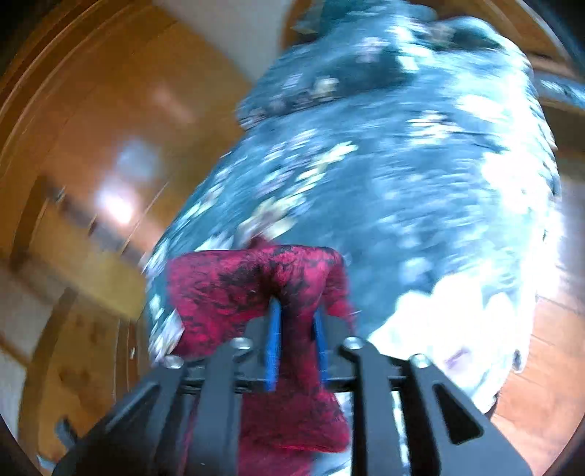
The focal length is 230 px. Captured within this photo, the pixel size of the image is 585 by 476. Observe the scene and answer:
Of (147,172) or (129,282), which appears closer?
(147,172)

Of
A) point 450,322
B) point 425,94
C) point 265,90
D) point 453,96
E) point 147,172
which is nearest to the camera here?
point 450,322

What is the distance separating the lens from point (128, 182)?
1.657 meters

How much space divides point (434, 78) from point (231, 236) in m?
0.680

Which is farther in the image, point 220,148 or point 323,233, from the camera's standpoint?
point 220,148

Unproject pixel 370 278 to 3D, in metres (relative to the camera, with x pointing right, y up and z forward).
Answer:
(0.091, -0.038, 0.246)

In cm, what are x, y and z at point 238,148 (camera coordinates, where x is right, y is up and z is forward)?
(-28.2, 50.8, 108.2)

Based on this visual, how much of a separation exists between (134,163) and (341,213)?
217.2 cm

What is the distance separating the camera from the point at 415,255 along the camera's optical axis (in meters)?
0.226

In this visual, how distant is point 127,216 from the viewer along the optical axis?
173.5cm

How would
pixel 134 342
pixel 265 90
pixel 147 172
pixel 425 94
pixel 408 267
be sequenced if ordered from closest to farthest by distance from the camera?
1. pixel 408 267
2. pixel 425 94
3. pixel 265 90
4. pixel 147 172
5. pixel 134 342

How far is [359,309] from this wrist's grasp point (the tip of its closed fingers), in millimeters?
130

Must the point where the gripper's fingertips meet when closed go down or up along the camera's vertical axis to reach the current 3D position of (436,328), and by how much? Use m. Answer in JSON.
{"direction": "down", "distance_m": 0.044}

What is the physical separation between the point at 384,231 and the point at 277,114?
3.292 ft

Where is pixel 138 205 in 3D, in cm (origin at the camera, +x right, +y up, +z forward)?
(-148.1, 38.1, 177.6)

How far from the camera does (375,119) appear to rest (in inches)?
16.92

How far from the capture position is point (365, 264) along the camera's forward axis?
0.260 metres

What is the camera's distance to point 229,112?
2015 mm

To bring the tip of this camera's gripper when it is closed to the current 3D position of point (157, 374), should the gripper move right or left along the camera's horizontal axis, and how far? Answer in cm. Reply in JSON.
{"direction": "left", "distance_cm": 4.5}

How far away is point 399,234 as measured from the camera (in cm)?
25.4

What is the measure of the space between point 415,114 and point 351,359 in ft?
1.546

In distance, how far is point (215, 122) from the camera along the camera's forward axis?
6.475ft

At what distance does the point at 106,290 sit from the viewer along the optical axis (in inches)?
83.60

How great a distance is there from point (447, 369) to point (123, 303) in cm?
328.1

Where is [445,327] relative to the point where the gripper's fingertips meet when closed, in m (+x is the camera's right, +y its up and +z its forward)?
(0.147, -0.042, 0.039)

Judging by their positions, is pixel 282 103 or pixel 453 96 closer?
pixel 453 96

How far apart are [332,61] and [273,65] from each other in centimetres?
89.6
